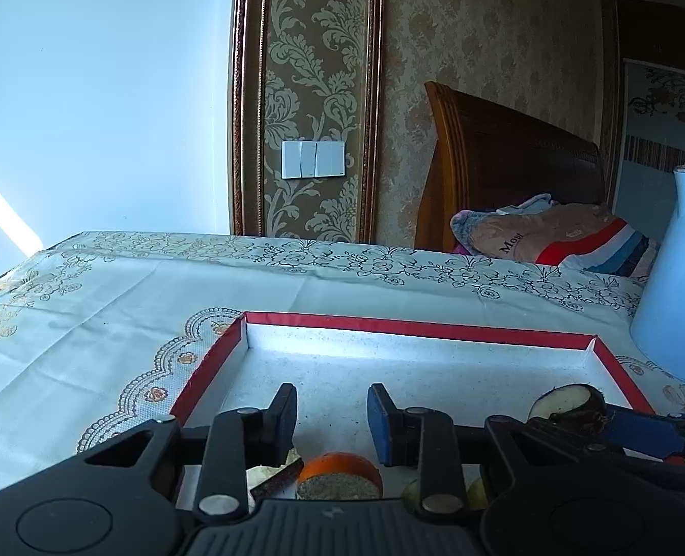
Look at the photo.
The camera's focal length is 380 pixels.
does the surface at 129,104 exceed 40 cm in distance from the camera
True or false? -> true
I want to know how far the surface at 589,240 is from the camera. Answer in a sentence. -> The surface at 589,240 sits about 120.0 cm away.
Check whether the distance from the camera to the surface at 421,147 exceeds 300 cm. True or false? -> false
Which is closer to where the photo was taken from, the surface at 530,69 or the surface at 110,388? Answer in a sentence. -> Pretty sure it's the surface at 110,388.
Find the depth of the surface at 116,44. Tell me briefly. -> 59.0 cm.
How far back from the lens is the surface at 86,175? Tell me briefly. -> Roughly 66.4 cm.
